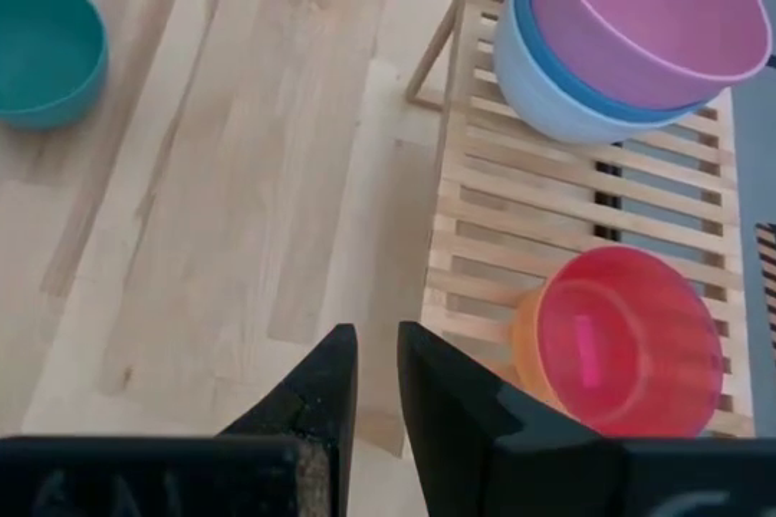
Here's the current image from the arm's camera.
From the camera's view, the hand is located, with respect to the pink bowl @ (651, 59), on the left.
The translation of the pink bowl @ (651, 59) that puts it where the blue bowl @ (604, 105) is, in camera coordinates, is 0.4cm left, 1.2cm down and 3.5cm forward.
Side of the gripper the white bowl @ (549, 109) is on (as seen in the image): right
